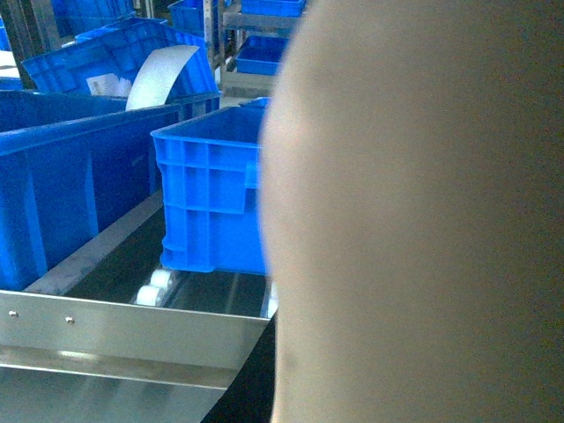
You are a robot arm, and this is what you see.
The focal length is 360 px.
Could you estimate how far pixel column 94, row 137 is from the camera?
about 45.5 centimetres
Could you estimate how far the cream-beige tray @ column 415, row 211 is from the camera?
about 5.9 centimetres
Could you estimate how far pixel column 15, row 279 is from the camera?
about 37.2 centimetres
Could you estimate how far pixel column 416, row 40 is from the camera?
about 6.1 centimetres
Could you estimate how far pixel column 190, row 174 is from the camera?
about 40.0 centimetres
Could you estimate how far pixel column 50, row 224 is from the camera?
about 39.8 centimetres
